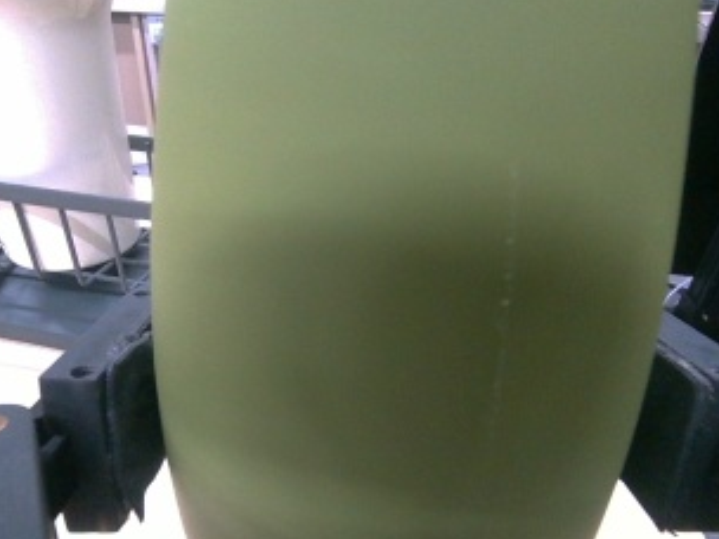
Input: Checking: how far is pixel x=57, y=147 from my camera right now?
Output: 24.2 cm
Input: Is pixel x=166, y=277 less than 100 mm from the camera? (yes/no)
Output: yes
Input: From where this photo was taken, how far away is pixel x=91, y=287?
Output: 30.5 cm
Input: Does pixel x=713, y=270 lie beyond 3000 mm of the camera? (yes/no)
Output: no
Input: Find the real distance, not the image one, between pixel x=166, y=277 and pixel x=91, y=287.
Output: 28.4 cm
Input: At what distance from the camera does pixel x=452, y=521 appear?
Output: 6.1 cm
